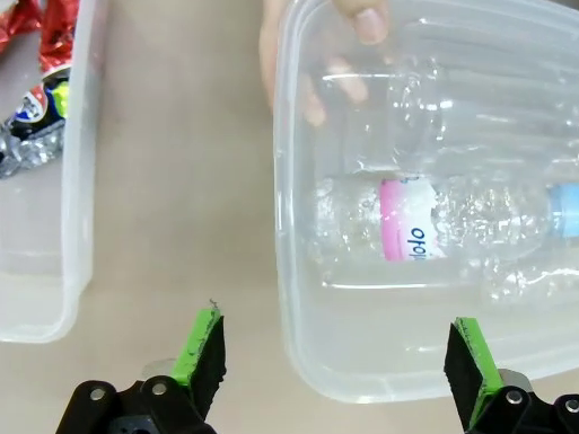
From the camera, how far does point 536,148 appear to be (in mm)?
328

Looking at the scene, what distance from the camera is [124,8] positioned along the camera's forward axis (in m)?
0.34

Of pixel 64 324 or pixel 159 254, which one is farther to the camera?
pixel 159 254

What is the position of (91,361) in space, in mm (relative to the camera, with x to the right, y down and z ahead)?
(-190, 137, 344)

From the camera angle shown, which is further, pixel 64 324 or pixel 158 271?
pixel 158 271

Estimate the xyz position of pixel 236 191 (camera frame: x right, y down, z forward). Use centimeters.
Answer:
(-4.9, -2.4, 37.5)

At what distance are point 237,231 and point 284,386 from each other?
0.538 ft

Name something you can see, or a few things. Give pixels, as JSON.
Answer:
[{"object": "pink label", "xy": [410, 220]}]

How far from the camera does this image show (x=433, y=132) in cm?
31.8

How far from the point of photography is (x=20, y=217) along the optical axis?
0.32 m

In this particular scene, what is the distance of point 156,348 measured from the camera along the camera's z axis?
0.36 metres

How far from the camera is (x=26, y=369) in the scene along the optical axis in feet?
1.08

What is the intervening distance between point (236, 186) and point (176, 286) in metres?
0.11

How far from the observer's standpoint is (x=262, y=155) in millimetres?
378

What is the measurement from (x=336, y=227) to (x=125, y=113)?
0.22m

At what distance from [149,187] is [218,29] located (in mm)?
163

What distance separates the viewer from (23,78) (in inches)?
12.55
